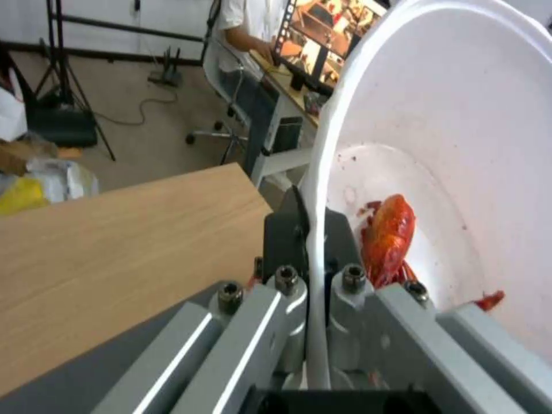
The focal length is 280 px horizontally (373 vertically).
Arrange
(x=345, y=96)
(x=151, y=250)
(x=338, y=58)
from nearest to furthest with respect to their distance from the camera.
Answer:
(x=345, y=96)
(x=151, y=250)
(x=338, y=58)

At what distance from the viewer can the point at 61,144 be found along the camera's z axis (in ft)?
5.66

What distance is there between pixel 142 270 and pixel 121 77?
8.222 feet

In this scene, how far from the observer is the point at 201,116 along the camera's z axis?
270.7cm

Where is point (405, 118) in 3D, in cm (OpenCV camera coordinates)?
(9.8, -5.1, 21.3)

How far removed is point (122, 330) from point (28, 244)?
213 mm

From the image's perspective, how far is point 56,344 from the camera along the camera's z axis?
1.383 feet

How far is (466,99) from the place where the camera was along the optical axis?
20.1 centimetres

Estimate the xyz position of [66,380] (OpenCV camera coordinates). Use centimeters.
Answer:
(-30.4, 18.8, 40.1)

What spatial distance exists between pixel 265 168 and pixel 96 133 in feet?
4.01

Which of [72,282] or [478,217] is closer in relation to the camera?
[478,217]

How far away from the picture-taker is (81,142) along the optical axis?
1798 mm

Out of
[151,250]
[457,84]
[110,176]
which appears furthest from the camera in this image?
[110,176]

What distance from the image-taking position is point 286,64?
53.34 inches

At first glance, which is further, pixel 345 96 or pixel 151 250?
pixel 151 250

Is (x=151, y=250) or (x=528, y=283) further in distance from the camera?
(x=151, y=250)

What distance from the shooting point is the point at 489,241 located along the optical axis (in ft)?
0.71

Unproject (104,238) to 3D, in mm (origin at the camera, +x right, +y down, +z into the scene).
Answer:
(-344, 47, 560)

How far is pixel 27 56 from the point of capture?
2.20m

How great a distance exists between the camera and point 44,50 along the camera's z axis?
7.406 ft

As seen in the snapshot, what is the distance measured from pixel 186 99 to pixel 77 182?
1.53 m

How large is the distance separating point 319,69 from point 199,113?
1.67 meters

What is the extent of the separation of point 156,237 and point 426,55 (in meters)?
0.57
